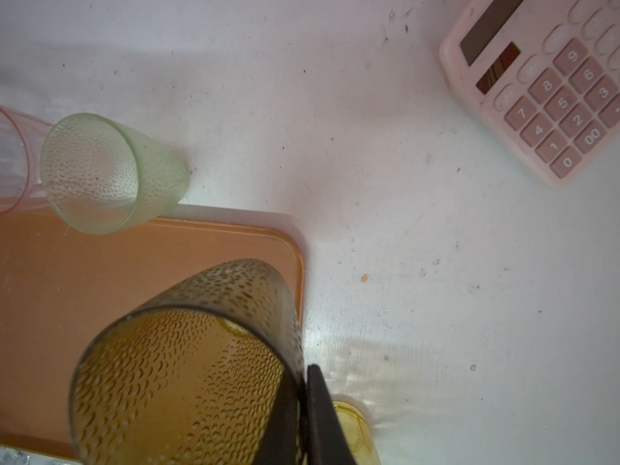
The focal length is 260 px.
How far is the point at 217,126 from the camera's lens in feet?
0.745

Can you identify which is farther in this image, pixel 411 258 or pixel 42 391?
pixel 42 391

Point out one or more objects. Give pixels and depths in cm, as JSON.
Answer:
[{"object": "pink calculator", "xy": [569, 88], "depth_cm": 19.0}]

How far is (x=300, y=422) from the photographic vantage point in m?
0.071

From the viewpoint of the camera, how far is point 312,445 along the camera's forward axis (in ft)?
0.203

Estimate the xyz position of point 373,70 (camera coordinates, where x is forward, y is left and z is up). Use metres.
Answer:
(0.213, -0.051, 0.122)

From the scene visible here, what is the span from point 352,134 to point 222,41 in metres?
0.132

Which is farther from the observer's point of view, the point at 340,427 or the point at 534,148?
the point at 534,148

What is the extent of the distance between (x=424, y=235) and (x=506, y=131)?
0.091 m

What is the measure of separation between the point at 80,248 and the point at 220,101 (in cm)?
19.8

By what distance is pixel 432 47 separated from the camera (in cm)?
20.9

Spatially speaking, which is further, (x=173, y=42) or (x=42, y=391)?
(x=42, y=391)

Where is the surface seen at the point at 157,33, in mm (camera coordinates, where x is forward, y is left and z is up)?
(218, 132, 161)

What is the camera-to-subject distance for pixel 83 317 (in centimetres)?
26.4

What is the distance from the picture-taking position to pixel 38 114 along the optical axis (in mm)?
236

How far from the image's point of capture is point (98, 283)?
0.841 feet

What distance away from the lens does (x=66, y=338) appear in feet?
0.884

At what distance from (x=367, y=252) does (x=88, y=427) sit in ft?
0.662
